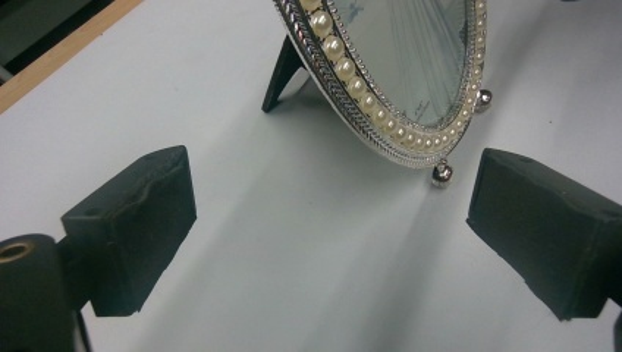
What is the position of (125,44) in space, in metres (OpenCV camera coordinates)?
(-0.178, -0.126, 0.303)

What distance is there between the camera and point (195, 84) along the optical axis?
0.249 meters

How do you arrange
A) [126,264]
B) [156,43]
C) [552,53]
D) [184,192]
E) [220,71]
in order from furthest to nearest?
1. [156,43]
2. [220,71]
3. [552,53]
4. [184,192]
5. [126,264]

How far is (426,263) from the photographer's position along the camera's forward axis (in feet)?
0.478

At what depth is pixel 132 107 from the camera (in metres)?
0.249

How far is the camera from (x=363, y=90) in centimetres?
10.8

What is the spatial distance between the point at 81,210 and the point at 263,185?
12.5 centimetres

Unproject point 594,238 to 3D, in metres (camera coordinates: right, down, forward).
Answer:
(0.055, 0.012, 0.062)

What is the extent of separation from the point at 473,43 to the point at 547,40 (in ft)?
0.283

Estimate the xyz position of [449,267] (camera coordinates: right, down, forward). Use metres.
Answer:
(0.062, 0.041, 0.143)

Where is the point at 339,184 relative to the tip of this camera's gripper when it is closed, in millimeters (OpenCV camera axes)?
(11, 9, 70)

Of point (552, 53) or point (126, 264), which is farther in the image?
point (552, 53)

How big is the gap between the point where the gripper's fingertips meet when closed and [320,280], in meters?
0.069

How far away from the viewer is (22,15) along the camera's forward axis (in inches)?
48.29

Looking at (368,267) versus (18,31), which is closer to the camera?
(368,267)

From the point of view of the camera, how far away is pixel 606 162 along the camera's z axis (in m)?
0.154

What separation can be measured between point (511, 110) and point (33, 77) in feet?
1.420

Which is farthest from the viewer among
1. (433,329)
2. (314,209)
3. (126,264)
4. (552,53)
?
(552,53)

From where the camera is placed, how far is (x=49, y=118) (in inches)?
10.41

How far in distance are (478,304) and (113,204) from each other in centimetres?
13.9

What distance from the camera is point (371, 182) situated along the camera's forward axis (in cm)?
17.4

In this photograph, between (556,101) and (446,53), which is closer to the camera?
(446,53)

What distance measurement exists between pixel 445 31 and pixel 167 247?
0.146 m

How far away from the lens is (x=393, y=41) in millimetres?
125

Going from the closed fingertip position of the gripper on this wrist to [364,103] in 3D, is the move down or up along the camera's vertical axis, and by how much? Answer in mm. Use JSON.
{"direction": "up", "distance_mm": 21}

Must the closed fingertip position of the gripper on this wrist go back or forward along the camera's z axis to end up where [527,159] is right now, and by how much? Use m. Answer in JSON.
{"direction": "back", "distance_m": 0.023}
